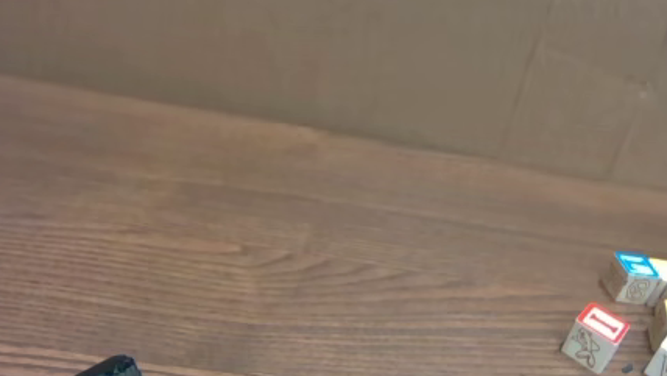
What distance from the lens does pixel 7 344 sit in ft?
0.978

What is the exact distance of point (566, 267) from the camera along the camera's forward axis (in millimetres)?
427

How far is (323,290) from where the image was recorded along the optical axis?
0.367m

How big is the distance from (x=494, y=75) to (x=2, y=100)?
20.79 inches

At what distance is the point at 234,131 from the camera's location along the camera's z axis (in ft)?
1.918

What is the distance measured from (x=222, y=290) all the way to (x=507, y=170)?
0.383 meters

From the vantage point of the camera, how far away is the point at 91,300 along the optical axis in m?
0.335

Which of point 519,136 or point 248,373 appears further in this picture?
point 519,136

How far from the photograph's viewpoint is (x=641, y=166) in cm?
60.0

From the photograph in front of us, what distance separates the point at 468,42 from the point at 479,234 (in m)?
0.230

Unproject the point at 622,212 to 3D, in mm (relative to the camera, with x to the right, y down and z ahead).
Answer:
(329, 28, 538)

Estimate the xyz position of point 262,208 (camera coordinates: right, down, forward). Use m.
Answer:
(-0.060, 0.018, 0.452)

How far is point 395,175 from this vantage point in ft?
1.775

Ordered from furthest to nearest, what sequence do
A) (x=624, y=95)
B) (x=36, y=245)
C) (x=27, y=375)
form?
(x=624, y=95), (x=36, y=245), (x=27, y=375)

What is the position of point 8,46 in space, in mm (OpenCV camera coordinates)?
(-368, -161, 632)

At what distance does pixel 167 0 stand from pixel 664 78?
571 mm

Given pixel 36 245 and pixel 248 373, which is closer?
pixel 248 373

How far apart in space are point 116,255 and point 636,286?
1.312 ft

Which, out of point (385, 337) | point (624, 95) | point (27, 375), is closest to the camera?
point (27, 375)

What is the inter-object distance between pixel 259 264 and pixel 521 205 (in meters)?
0.292

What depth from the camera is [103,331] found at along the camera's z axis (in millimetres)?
314

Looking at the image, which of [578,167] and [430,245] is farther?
[578,167]

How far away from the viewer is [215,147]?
21.42 inches
